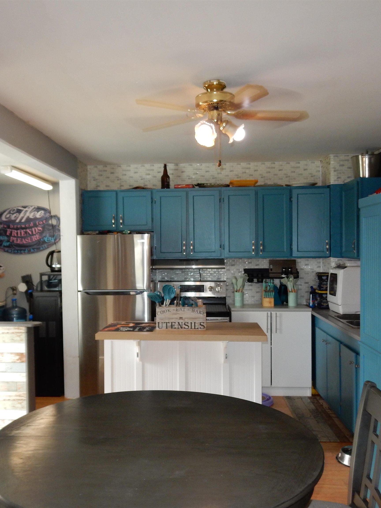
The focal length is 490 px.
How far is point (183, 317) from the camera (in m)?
3.626
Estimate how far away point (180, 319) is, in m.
3.626
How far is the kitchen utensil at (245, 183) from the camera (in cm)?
534.1
